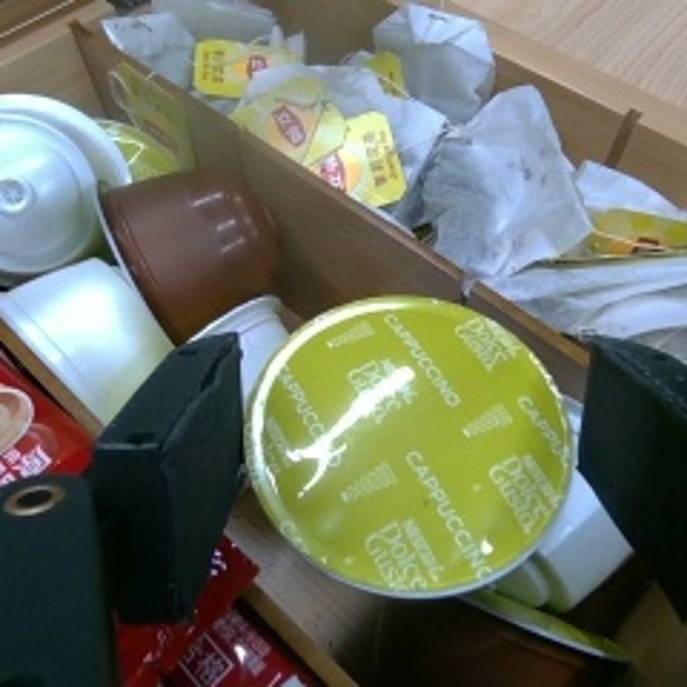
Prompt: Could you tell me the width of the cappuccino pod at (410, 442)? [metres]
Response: ~0.046m

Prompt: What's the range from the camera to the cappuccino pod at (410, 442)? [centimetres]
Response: ~8.9cm

